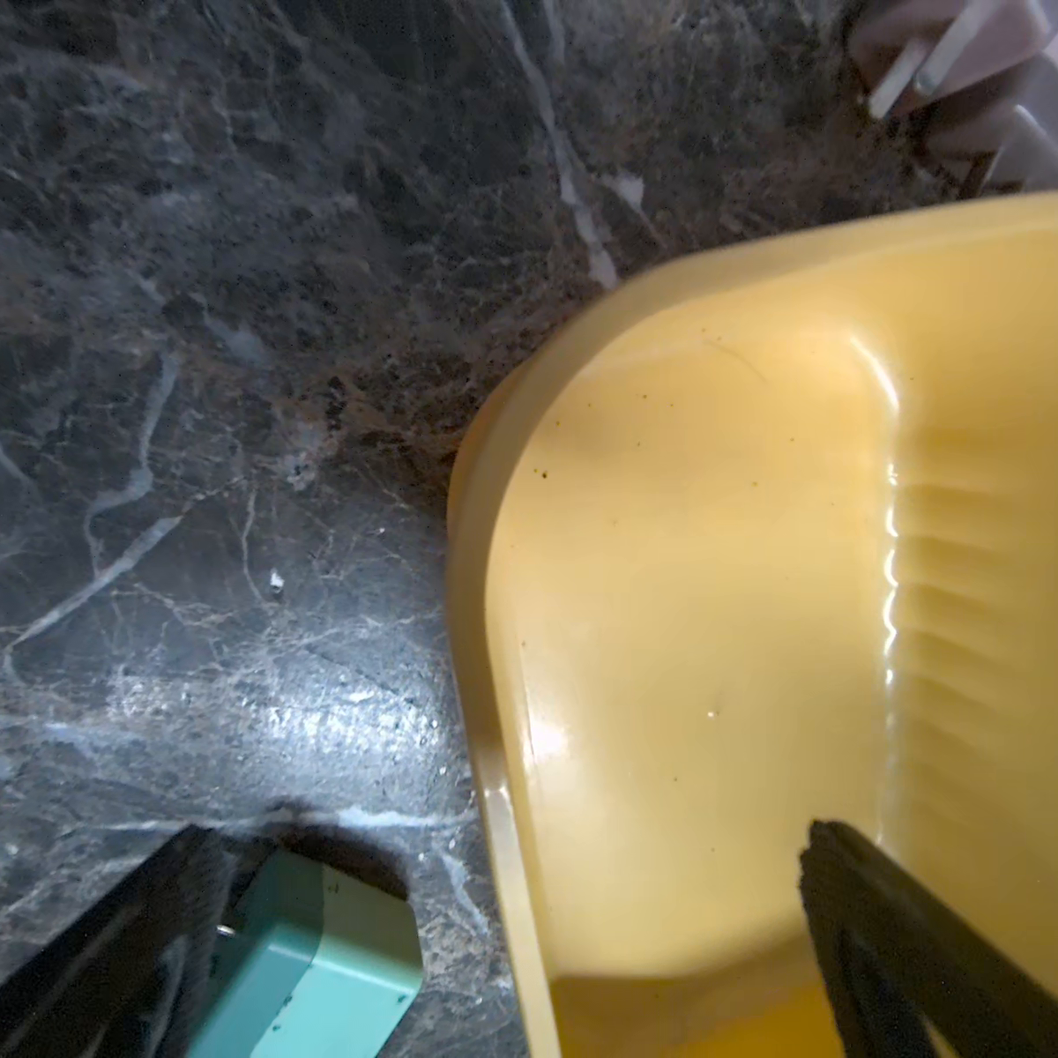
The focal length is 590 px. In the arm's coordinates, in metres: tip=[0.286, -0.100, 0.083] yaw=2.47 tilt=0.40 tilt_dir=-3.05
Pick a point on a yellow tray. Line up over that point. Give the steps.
Yellow tray: at (827, 490)
Where the gripper would land: (500, 837)
Gap right in the image ≈ 0.120 m
Gap up in the image ≈ 0.040 m
Image right, in the arm's axes = (cos(yaw), sin(yaw)) = (cos(2.47), sin(2.47)) = (-0.783, 0.622)
Image up, in the arm's axes = (-sin(yaw), cos(yaw)) = (-0.622, -0.783)
Move = gap right × image right + gap up × image up = 0.120 × (-0.783, 0.622) + 0.040 × (-0.622, -0.783) = (-0.119, 0.043) m
New position = tip + move = (0.286, -0.100) + (-0.119, 0.043) = (0.167, -0.057) m
Distance to move = √((-0.119)² + 0.043²) = 0.127 m
Lined up to begin with (within 0.02 m)? 0.127 ≥ 0.02, so no
